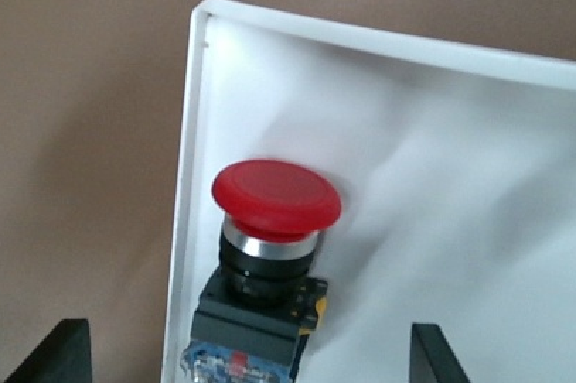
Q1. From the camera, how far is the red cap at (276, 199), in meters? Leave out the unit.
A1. 0.164

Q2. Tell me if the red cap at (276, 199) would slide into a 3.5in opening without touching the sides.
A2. Yes

